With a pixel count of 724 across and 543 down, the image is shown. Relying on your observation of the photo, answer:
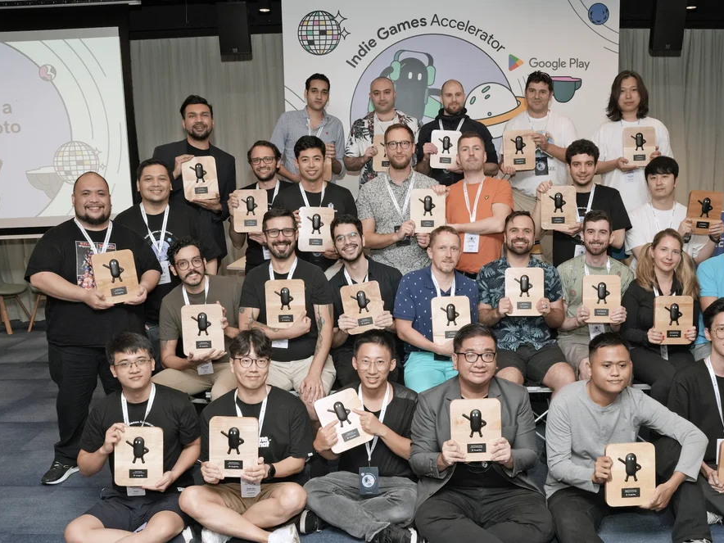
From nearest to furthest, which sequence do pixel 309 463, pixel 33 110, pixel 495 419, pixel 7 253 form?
pixel 495 419
pixel 309 463
pixel 33 110
pixel 7 253

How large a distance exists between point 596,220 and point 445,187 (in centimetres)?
93

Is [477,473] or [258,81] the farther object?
[258,81]

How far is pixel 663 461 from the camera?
3385mm

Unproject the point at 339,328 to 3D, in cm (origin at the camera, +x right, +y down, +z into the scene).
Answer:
(-12, 31, 424)

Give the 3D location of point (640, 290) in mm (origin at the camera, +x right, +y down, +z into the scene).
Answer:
(1597, 108, 4345)

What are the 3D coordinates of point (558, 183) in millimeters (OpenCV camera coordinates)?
(1456, -654, 5634)

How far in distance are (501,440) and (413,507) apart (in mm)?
542

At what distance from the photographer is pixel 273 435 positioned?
11.4 feet

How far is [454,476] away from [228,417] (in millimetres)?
1030

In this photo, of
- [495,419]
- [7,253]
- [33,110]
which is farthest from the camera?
[7,253]

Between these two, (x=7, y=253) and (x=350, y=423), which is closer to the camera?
(x=350, y=423)

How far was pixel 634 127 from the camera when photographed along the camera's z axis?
5286mm

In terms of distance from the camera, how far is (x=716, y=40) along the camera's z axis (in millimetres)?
7212

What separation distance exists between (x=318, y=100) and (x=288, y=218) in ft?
5.87

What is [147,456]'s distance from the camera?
3319 millimetres

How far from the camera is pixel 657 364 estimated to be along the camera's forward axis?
162 inches

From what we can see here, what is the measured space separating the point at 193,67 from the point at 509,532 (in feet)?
18.6

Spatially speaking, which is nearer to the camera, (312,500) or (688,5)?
(312,500)

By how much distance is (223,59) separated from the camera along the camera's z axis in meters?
7.36

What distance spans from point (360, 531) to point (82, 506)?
4.89 feet

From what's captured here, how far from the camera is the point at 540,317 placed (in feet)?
14.3

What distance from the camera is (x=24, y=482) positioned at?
424 centimetres
